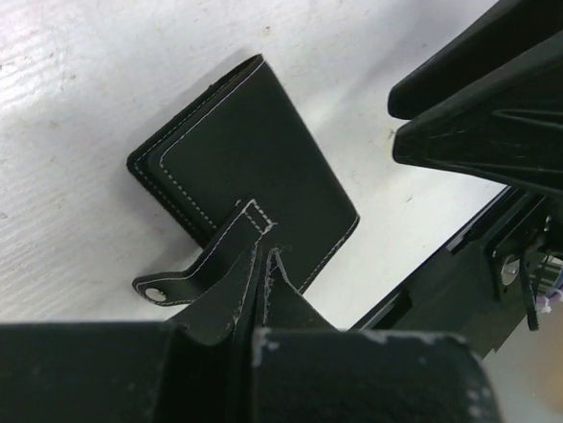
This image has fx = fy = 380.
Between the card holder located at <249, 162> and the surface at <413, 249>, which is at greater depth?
surface at <413, 249>
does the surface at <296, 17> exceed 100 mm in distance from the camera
Yep.
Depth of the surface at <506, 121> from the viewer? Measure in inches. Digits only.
4.9
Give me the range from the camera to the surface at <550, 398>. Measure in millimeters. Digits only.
494
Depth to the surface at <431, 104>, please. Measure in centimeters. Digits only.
17.1
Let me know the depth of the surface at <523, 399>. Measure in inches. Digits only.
17.6
